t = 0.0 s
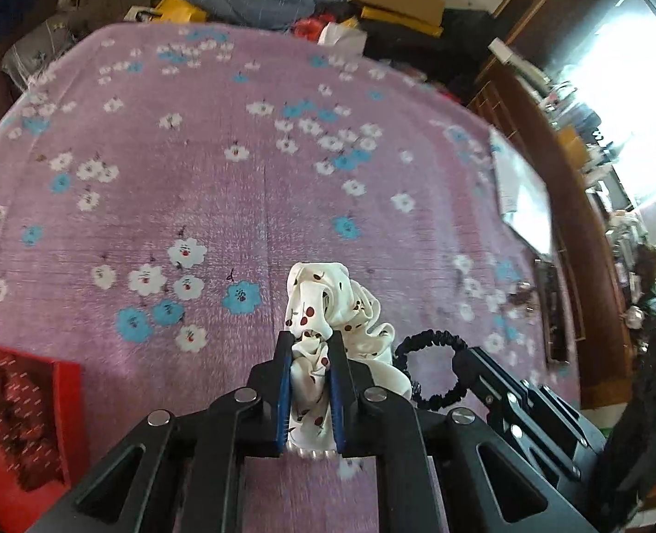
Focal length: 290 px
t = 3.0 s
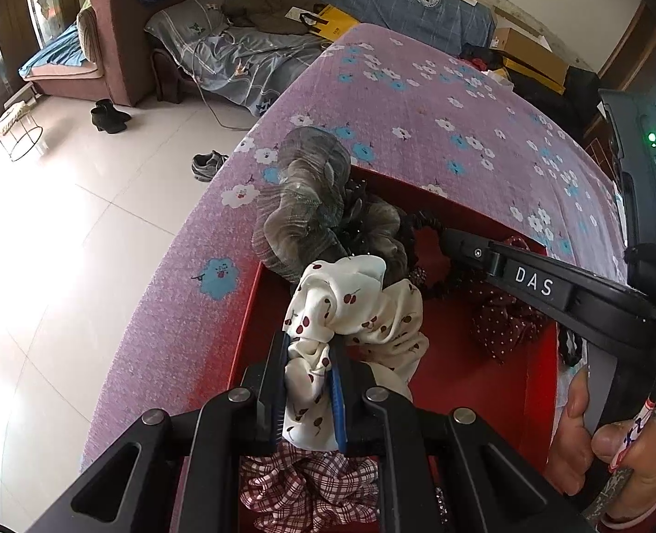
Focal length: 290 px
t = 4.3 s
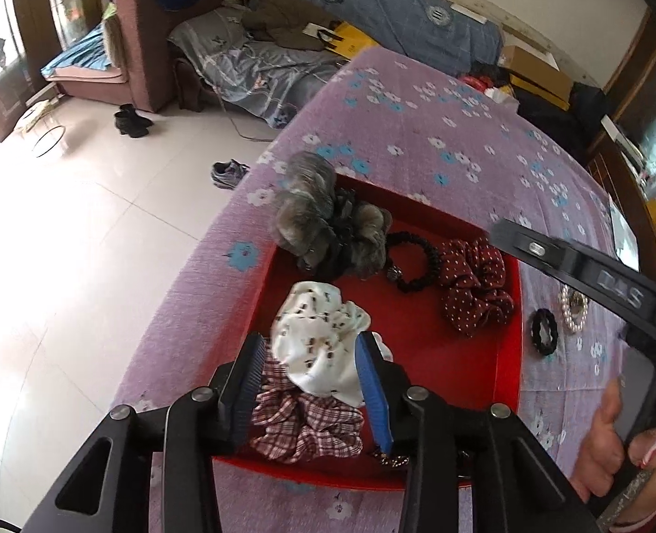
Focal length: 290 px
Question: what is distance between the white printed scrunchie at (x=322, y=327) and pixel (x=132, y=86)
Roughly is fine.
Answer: 183 centimeters

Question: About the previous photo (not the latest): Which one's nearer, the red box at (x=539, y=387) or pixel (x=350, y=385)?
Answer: Pixel (x=350, y=385)

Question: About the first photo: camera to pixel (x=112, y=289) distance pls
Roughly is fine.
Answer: 15 centimeters

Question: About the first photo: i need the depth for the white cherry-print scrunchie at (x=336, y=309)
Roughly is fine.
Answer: 13 centimeters

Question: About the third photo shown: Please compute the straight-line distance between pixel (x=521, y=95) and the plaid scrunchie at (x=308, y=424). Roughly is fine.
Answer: 138 centimeters

